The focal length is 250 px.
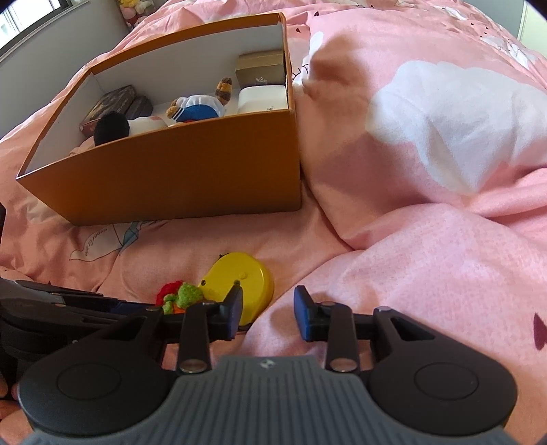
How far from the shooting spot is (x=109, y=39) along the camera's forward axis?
48.38 inches

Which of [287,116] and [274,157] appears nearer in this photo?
[287,116]

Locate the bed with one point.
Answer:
(427, 260)

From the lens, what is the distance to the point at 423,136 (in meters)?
0.133

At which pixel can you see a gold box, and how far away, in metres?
[261,68], 0.261 metres

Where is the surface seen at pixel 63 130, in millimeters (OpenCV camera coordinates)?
(-274, -133, 239)

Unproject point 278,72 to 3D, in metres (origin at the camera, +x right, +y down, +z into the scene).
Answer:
(0.010, -0.188, 0.263)

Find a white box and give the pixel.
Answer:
(261,97)

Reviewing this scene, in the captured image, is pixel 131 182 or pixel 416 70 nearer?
pixel 416 70

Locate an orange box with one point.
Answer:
(191,164)

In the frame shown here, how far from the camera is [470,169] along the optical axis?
0.409ft

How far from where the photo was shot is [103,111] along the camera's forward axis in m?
0.270

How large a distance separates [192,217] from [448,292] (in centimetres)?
22.0

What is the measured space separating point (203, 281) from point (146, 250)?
0.075m

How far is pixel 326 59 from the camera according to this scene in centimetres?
24.3

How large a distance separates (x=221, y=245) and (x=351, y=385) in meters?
0.182

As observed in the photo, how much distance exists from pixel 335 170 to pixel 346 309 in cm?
12.9

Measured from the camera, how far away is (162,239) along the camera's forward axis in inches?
9.18

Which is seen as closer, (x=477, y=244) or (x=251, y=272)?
(x=477, y=244)

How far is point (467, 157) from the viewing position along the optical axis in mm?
123

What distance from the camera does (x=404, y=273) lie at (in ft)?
0.400
